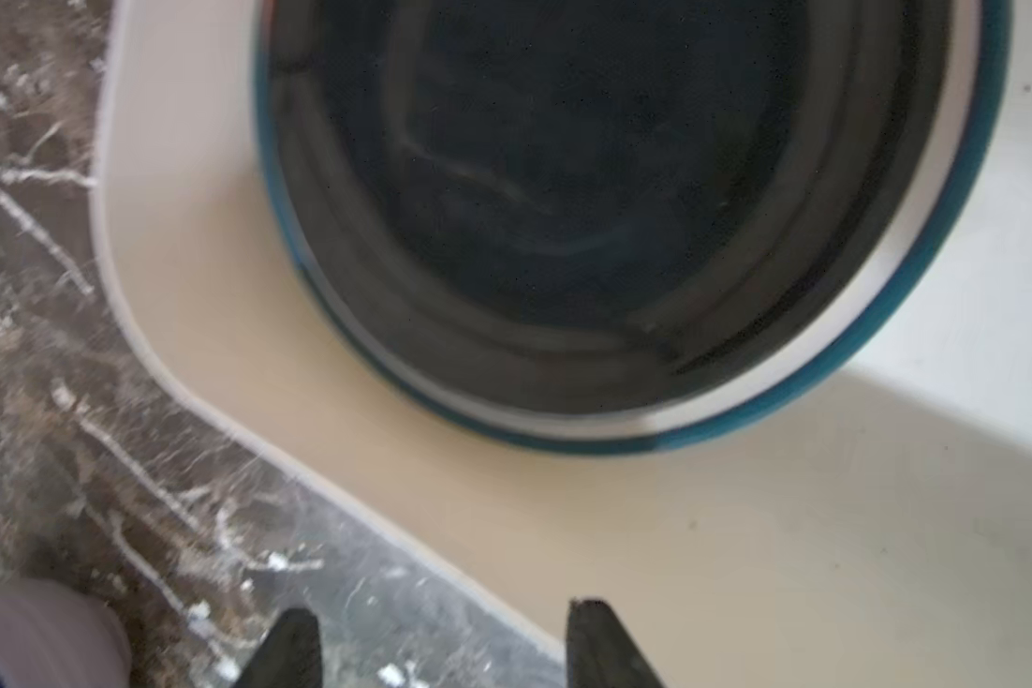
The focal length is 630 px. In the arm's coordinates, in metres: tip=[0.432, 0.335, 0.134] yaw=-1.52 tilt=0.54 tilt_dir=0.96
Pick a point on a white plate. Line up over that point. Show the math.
White plate: at (964, 13)
Going straight down, the gripper lands at: (570, 442)
Error right in the picture ≈ 0.074 m
Error up in the picture ≈ 0.093 m
Picture right, in the arm's axes = (cos(yaw), sin(yaw)) = (cos(-1.52), sin(-1.52)) = (0.051, -0.999)
Picture up, in the arm's axes = (-sin(yaw), cos(yaw)) = (0.999, 0.051)
Move = error right × picture right + error up × picture up = 0.074 × (0.051, -0.999) + 0.093 × (0.999, 0.051) = (0.097, -0.069) m
Goal = tip + move = (0.432, 0.335) + (0.097, -0.069) = (0.529, 0.266) m
Distance to move = √(0.097² + (-0.069)²) = 0.119 m
Lined up before moving (within 0.02 m)? 0.119 ≥ 0.02, so no
